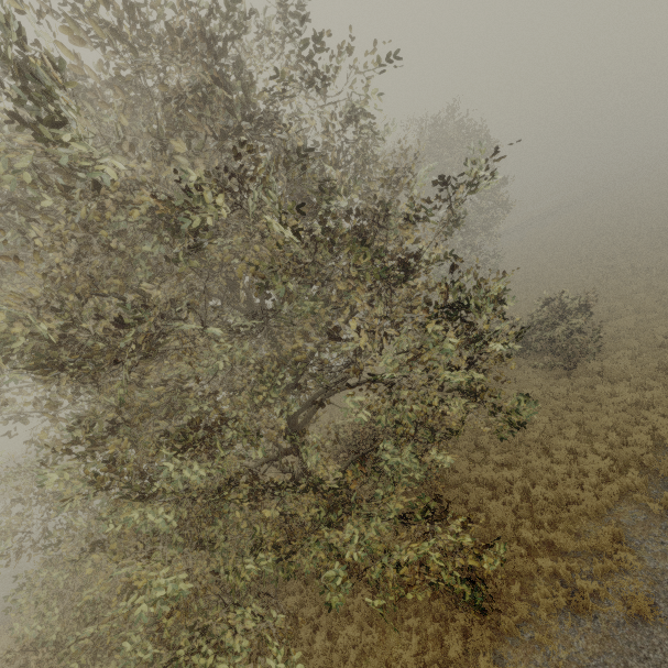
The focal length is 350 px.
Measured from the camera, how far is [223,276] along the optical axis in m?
8.42

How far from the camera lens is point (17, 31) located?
10.6 feet

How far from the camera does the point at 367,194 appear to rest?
8.50 meters

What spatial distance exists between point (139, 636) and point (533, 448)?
13.6 meters

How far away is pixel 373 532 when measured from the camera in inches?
326

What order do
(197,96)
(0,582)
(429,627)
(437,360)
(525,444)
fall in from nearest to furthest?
(197,96), (437,360), (429,627), (525,444), (0,582)

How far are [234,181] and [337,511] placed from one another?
28.6ft

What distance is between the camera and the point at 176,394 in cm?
764

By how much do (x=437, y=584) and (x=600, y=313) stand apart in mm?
21166

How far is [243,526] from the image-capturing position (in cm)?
782

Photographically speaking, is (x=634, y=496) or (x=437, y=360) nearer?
(x=437, y=360)

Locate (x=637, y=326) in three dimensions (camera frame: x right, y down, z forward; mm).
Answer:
(15948, -391, 18615)

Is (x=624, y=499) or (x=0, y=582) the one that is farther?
(x=0, y=582)

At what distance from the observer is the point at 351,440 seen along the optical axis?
14104 millimetres

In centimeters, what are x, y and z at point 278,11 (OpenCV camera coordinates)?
(-101, -585, 646)

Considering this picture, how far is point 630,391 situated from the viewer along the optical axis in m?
14.9

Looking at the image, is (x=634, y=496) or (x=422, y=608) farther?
(x=634, y=496)

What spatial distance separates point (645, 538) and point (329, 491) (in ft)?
29.5

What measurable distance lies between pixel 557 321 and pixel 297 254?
51.8ft

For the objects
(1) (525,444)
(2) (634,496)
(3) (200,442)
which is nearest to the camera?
(3) (200,442)

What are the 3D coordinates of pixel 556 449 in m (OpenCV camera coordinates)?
(8.48, 4.42, 13.45)
